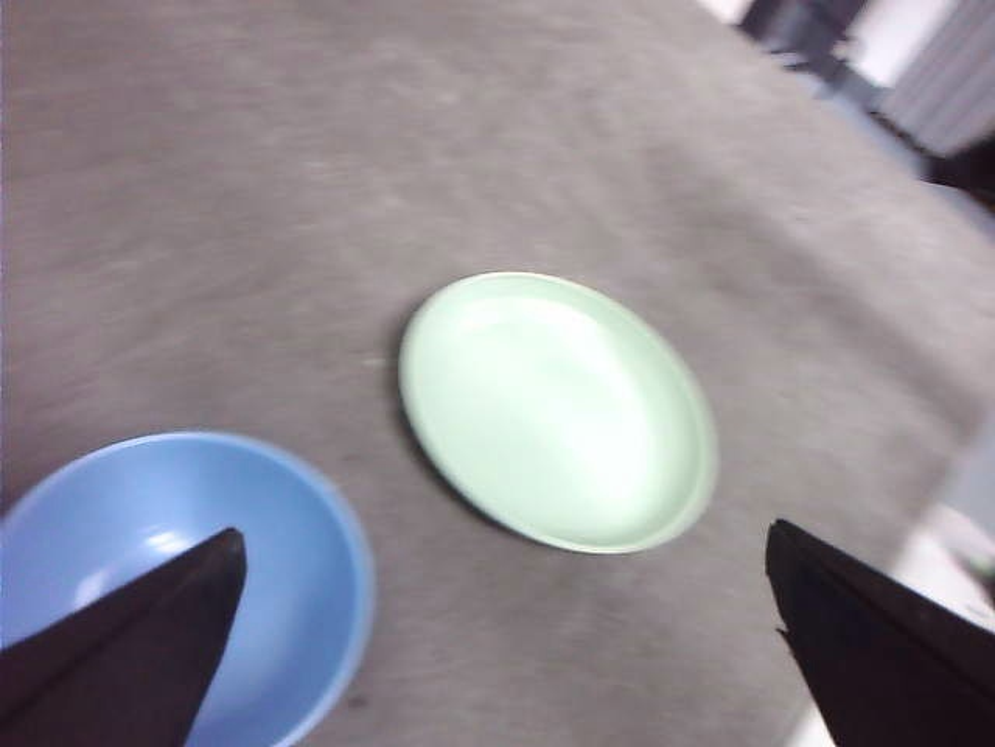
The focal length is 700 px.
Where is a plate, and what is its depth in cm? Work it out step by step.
Pixel: (558, 408)
Edges: (436, 292), (678, 535)
Size in pixels = √((678 - 436)² + (535 - 292)²) = 343 px
True size ≈ 21.0 cm
Depth = focal length · true size / size in pixels = 700 · 21.0 / 343 = 42.9 cm
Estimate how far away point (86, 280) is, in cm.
39.5
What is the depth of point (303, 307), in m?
0.438
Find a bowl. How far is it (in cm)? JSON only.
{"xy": [283, 581], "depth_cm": 32.0}
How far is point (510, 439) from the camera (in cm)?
42.8
